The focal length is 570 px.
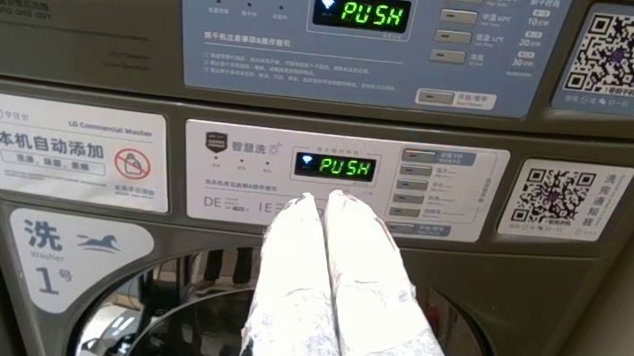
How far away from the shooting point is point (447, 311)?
2.108 feet

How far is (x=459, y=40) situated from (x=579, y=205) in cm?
21.8

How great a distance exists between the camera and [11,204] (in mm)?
550

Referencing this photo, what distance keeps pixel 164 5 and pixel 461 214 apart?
1.043 feet

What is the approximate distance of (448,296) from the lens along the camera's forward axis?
2.038ft

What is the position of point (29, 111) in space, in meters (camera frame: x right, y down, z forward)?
(-0.250, -0.058, 0.491)

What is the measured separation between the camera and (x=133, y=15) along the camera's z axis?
1.441 ft

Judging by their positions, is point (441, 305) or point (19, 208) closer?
point (19, 208)

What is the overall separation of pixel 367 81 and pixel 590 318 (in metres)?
0.456

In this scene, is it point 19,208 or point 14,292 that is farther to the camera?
point 14,292

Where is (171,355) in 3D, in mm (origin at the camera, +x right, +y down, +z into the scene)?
(-179, 216, 678)

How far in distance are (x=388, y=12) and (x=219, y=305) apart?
1.187ft

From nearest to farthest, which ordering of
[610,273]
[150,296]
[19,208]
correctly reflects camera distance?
[19,208] → [150,296] → [610,273]

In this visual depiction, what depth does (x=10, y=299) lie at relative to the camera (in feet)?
2.337

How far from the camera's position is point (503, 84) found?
474 mm

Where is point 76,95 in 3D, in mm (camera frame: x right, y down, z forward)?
(-203, -69, 481)

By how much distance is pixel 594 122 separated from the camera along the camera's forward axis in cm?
50.3

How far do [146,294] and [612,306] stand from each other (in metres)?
0.536

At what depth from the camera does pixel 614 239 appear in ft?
1.933

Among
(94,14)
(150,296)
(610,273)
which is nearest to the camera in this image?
(94,14)

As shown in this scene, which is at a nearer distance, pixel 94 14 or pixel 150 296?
pixel 94 14

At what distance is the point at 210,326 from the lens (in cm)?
65.1

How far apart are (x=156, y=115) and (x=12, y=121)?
0.133 m
